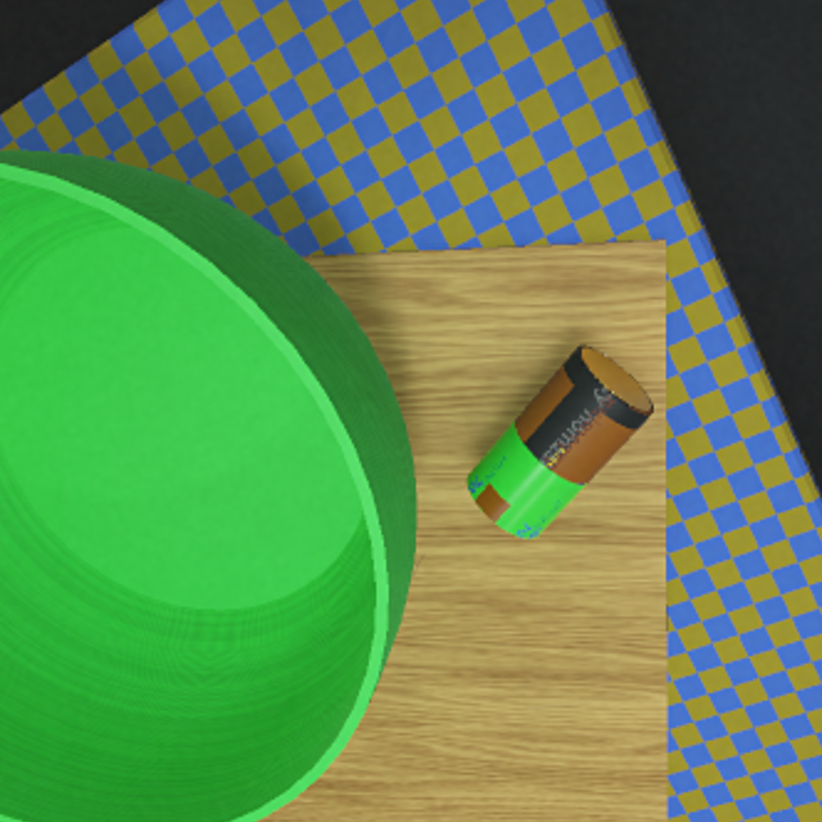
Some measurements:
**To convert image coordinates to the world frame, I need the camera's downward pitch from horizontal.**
66 deg

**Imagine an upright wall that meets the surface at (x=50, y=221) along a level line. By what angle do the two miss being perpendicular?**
55 deg

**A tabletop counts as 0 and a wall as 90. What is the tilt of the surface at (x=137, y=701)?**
70 deg

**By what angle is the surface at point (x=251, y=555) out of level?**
0 deg

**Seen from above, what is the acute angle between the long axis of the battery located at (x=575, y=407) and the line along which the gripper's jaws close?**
52 deg

